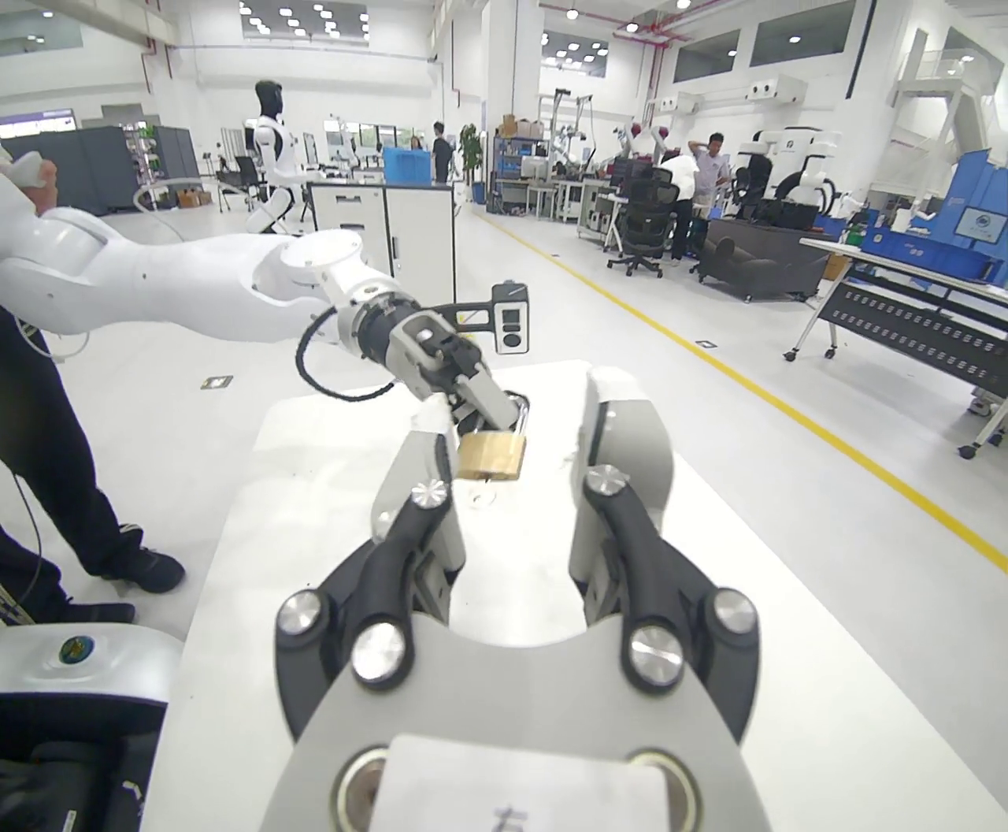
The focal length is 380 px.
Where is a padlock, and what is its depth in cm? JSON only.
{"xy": [492, 455], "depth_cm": 23.0}
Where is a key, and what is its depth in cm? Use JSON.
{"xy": [483, 499], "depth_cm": 47.1}
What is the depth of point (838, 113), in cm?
478.5
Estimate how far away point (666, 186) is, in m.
4.078
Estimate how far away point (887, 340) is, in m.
1.929
